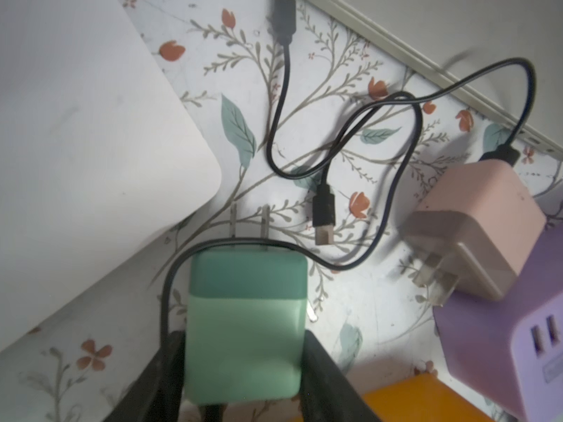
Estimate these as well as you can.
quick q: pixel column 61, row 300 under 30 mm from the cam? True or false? false
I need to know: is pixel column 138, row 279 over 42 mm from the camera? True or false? true
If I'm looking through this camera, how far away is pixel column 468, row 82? 115 mm
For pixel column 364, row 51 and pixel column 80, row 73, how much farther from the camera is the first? 50 mm
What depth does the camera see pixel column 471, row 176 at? 117 mm
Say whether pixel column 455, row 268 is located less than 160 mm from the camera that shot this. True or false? true
